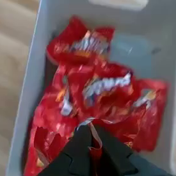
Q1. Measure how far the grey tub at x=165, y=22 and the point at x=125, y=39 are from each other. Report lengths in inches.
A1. 2.2 inches

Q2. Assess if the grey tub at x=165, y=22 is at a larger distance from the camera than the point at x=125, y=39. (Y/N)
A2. N

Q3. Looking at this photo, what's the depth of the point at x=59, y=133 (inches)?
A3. 7.3 inches

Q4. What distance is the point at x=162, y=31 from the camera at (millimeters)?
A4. 227 millimeters

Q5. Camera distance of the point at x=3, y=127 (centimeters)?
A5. 22.7 centimeters

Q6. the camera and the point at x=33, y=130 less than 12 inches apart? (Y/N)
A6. Y

